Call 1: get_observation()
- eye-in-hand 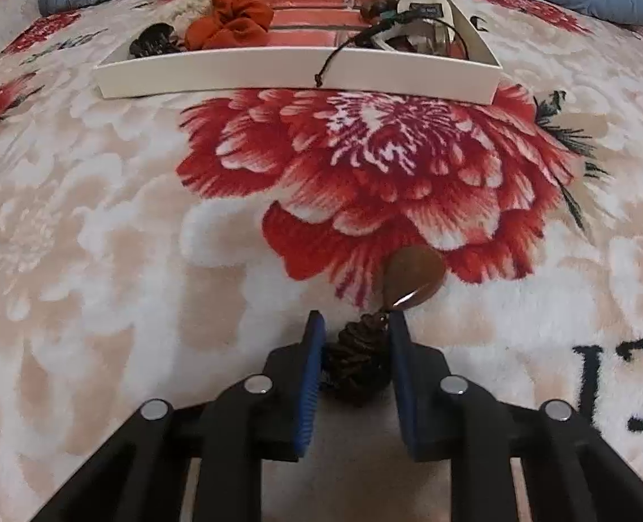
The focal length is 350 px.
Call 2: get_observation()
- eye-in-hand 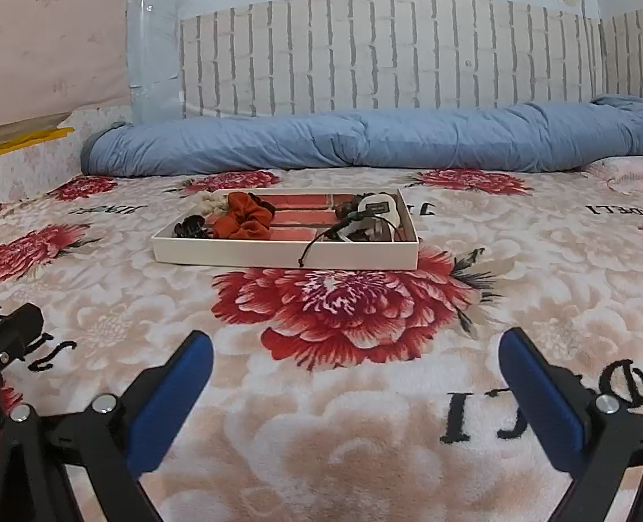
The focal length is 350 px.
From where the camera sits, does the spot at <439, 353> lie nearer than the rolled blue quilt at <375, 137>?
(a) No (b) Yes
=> b
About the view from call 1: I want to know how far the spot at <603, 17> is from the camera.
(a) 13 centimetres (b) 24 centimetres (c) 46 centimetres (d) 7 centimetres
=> c
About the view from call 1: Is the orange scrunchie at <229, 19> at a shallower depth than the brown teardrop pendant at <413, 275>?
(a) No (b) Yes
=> a
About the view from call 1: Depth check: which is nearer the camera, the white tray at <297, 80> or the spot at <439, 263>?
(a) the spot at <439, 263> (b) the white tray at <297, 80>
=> a
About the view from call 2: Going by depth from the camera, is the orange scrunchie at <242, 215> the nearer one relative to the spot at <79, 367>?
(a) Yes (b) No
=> b
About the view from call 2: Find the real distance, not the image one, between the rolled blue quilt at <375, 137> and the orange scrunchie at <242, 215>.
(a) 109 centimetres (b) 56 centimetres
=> b
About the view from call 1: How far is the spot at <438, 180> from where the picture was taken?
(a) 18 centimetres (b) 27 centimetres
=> a
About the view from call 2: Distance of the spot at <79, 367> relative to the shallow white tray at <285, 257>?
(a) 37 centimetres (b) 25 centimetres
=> b
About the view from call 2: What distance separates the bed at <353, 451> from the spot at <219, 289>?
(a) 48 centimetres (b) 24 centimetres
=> b
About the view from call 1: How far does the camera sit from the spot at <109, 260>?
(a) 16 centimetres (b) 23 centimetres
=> a
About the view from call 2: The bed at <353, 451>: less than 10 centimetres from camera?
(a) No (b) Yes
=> a
